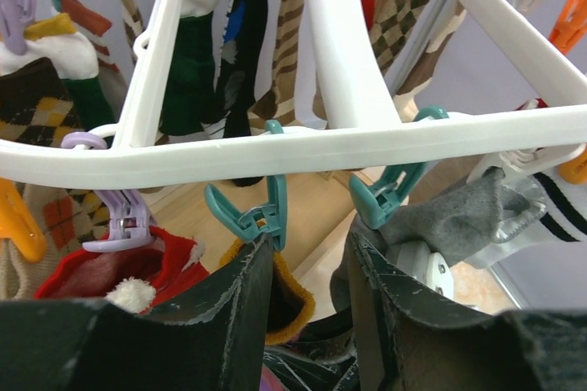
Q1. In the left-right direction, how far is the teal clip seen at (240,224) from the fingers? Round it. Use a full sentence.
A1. The left/right gap between the gripper fingers and the teal clip seen at (240,224) measures 3 centimeters to the left.

